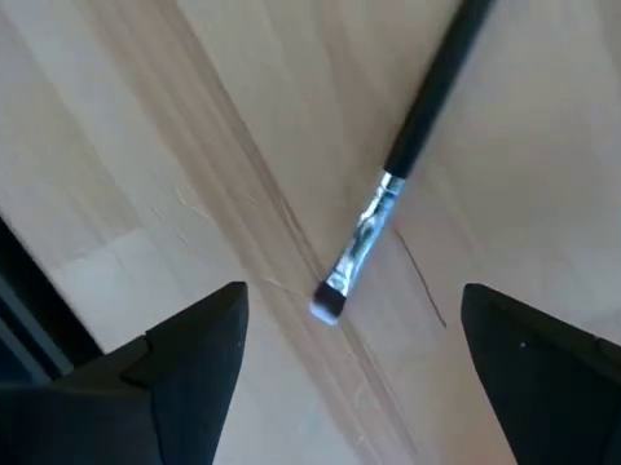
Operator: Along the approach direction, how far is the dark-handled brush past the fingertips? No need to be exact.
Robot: 2 centimetres
